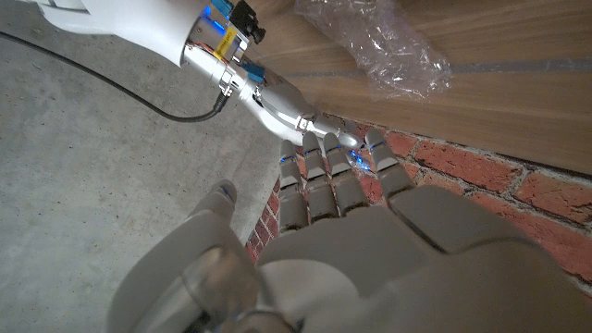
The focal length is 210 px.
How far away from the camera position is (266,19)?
0.41 metres

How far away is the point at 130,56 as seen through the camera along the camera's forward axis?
66.4 cm

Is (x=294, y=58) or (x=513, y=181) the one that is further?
(x=294, y=58)

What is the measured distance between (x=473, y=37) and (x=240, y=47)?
9.87 inches

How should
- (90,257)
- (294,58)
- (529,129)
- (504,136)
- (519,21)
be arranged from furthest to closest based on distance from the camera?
(90,257) > (294,58) > (504,136) > (529,129) > (519,21)

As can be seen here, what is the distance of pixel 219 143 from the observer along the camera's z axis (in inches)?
34.98

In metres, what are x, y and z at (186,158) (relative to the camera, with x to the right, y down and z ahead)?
(-0.431, -0.049, 0.844)

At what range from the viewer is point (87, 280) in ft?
2.68

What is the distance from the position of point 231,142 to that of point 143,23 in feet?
2.35

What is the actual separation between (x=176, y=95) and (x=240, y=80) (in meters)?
0.65

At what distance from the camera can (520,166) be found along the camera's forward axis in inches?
15.20

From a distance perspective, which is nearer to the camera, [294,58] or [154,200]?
[294,58]

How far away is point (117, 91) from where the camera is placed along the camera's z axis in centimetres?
67.6

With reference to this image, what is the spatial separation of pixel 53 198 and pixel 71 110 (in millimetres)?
283

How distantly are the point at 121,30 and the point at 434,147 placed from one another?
60.8 centimetres

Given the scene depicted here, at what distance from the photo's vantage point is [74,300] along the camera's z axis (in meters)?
0.82

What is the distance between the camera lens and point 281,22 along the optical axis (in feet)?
1.28

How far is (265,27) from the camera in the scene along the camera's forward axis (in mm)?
443

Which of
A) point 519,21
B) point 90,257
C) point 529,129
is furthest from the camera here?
point 90,257

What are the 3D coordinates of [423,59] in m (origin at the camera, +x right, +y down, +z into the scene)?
(0.183, -0.143, 0.285)

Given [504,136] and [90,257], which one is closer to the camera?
[504,136]

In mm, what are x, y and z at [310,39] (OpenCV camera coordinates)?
(36, -233, 393)

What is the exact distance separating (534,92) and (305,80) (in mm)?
479
